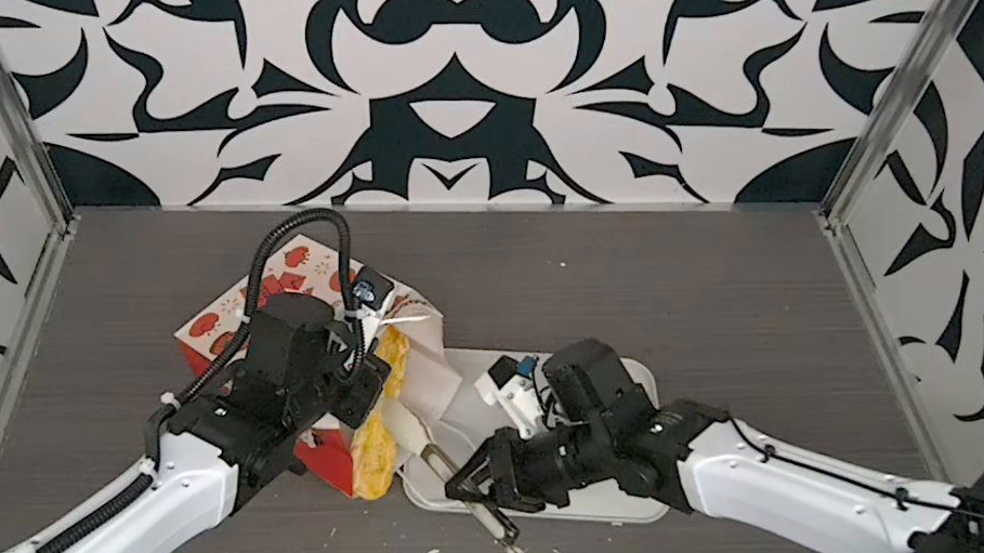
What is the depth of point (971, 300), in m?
0.984
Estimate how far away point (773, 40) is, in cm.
106.5
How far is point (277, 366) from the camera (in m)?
0.634
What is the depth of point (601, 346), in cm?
69.1
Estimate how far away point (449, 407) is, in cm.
96.8
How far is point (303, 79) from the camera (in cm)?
111.5
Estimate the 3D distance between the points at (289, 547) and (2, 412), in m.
0.443
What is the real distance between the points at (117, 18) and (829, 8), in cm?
88.9
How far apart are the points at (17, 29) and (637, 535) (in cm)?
97.7
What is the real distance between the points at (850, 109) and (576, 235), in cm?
41.7
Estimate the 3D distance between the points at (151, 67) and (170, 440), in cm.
67.5
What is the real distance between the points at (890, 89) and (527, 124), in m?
0.486
